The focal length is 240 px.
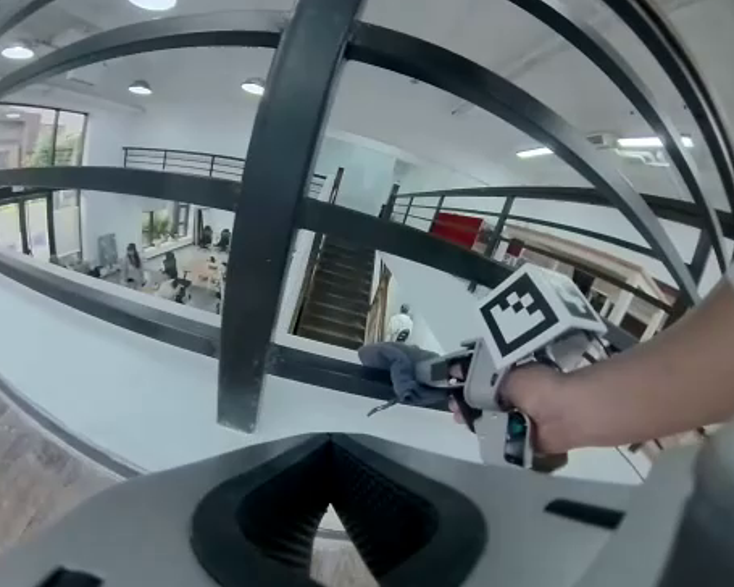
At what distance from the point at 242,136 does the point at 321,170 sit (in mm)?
2504

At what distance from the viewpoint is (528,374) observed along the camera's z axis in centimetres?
17.0

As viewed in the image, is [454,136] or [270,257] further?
[454,136]

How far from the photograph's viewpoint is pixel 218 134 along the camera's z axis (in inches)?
194.65

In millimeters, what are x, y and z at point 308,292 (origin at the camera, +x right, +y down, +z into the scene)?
(-1110, -22, 4580)

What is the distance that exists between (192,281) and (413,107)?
710.8 cm

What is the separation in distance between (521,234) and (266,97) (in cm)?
216.2

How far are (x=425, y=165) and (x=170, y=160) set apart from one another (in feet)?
22.824

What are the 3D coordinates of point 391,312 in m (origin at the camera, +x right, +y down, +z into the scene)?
(0.403, 0.303, 4.020)

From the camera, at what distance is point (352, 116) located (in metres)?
5.216

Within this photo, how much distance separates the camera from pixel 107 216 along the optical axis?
4517 mm

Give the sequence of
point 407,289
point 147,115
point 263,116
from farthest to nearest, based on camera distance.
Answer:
point 147,115 → point 407,289 → point 263,116

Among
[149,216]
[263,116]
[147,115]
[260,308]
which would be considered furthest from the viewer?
[149,216]

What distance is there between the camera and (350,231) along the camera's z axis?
0.237 metres

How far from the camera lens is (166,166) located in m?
4.930

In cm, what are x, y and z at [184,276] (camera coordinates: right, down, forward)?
(-474.0, -51.7, 530.4)

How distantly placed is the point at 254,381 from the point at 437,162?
6.823 metres

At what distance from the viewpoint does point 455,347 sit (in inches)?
72.59

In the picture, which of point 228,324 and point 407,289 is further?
point 407,289

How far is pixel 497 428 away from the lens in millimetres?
176

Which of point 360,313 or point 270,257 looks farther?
point 360,313

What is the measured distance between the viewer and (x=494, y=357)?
176mm

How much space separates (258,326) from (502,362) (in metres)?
0.233
